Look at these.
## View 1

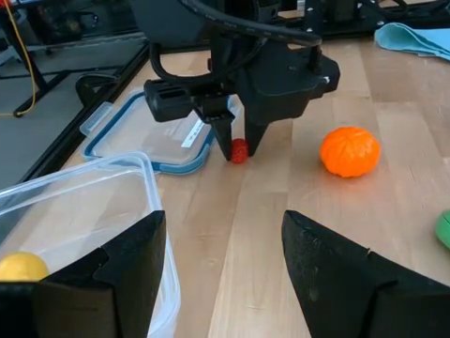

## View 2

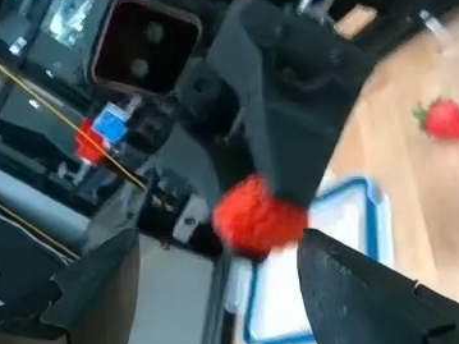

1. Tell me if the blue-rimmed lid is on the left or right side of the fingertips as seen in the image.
right
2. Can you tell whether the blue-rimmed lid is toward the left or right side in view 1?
left
